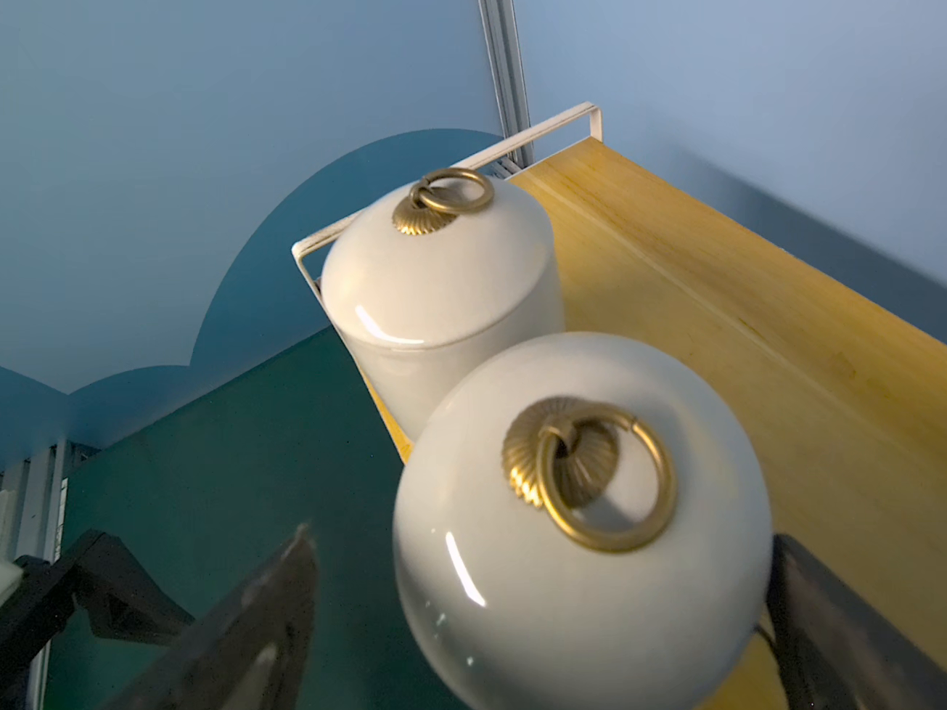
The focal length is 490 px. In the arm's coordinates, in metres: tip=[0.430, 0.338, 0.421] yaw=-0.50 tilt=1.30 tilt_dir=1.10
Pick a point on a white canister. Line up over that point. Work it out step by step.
White canister: pixel (585, 513)
Where the gripper would land: (531, 578)
Offset right in the picture ≈ 0.012 m
Offset up in the picture ≈ 0.002 m
Picture right, in the arm's axes = (cos(yaw), sin(yaw)) = (cos(-0.50), sin(-0.50)) = (0.878, -0.479)
Picture up, in the arm's axes = (-sin(yaw), cos(yaw)) = (0.479, 0.878)
Move = offset right * picture right + offset up * picture up = 0.012 * (0.878, -0.479) + 0.002 * (0.479, 0.878) = (0.011, -0.004) m
Goal = tip + move = (0.430, 0.338) + (0.011, -0.004) = (0.441, 0.334) m
Distance to move = sqrt(0.011^2 + (-0.004)^2) = 0.012 m
Lined up before the move (within 0.02 m)? 0.012 < 0.02, so yes
